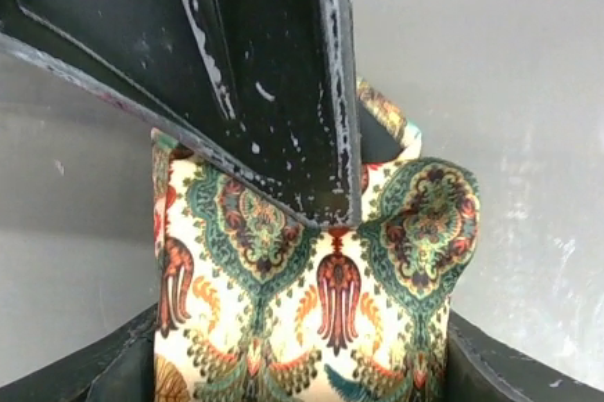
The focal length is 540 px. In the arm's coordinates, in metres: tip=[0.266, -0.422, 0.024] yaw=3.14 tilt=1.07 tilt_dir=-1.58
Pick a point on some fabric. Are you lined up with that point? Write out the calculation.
Fabric: pixel (301, 341)
Where the gripper would land, going straight down: (297, 307)
Gap right in the image ≈ 0.001 m
Gap up in the image ≈ -0.010 m
Image right, in the arm's axes = (cos(yaw), sin(yaw)) = (cos(3.14), sin(3.14)) = (-1.000, 0.002)
Image up, in the arm's axes = (-sin(yaw), cos(yaw)) = (-0.002, -1.000)
Move = gap right * image right + gap up * image up = 0.001 * (-1.000, 0.002) + (-0.010) * (-0.002, -1.000) = (-0.001, 0.010) m
Target = tip + move = (0.266, -0.422) + (-0.001, 0.010) = (0.265, -0.412) m
Length of the move = sqrt((-0.001)^2 + 0.010^2) = 0.010 m
Lined up (within 0.02 m)? 0.010 < 0.02, so yes
